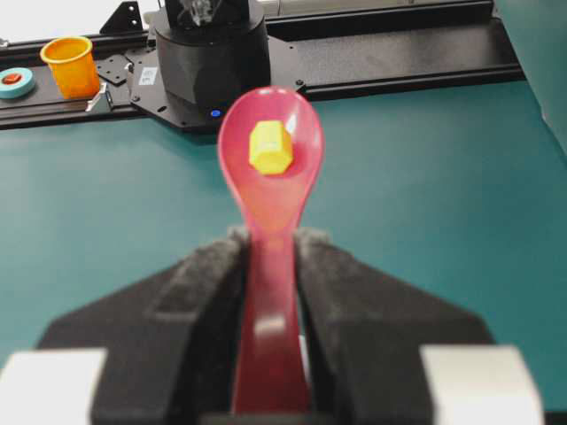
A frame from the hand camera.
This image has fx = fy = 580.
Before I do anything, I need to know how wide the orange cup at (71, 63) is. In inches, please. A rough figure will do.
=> Close to 2 inches.
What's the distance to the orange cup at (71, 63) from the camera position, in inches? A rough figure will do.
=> Its depth is about 25 inches.
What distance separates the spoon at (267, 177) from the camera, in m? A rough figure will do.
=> Approximately 0.17 meters.
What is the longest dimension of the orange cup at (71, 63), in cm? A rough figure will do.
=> That's around 7 centimeters.
